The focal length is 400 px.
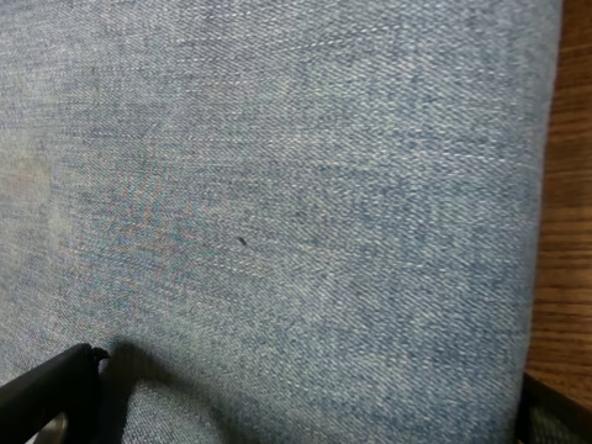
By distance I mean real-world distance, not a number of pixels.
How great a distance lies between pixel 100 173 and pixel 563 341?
130 mm

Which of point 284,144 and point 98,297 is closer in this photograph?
point 284,144

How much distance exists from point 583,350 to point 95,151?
140 millimetres

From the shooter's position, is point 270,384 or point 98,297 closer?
point 270,384

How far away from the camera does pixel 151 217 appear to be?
10.6 centimetres

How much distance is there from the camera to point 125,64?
11.3cm

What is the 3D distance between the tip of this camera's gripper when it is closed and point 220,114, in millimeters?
62

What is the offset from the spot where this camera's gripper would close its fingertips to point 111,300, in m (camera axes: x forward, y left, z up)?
(0.013, 0.046, 0.012)

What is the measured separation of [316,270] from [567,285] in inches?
2.40

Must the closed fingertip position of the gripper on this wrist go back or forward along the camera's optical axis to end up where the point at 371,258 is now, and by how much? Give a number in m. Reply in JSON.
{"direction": "back", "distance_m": 0.020}

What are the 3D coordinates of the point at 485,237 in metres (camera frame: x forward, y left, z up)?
(0.068, -0.032, -0.003)

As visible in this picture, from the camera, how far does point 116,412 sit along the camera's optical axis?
9.8 centimetres

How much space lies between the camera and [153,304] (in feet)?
0.329

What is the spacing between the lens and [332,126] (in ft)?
0.265

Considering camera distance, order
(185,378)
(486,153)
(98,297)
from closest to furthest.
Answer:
1. (486,153)
2. (185,378)
3. (98,297)

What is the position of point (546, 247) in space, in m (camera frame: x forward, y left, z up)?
(0.096, -0.059, -0.006)

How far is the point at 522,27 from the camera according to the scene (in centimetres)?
6.9

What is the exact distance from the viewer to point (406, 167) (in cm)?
7.3

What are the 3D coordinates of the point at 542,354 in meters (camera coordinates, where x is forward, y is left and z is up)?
(0.097, -0.059, -0.032)

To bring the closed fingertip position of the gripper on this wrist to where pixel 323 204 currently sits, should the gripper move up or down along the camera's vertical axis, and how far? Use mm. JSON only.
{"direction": "up", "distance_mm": 38}

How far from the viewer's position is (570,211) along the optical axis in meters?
0.094

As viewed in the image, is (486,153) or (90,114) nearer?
(486,153)

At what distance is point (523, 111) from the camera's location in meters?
0.070

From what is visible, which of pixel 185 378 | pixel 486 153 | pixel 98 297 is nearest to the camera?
pixel 486 153

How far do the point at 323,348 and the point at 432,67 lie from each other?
55 mm

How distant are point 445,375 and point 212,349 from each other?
1.91 inches
